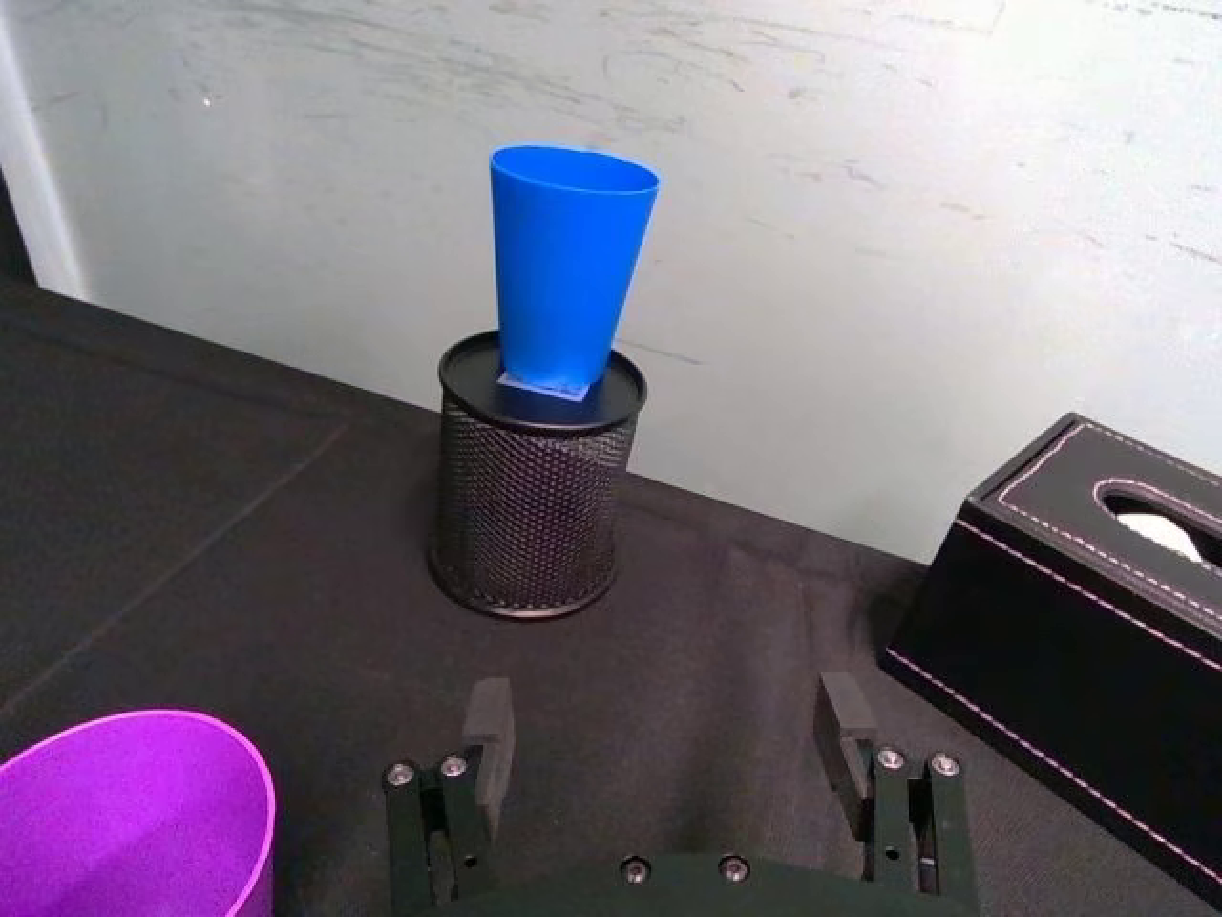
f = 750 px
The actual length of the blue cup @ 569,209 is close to 3.8 inches.
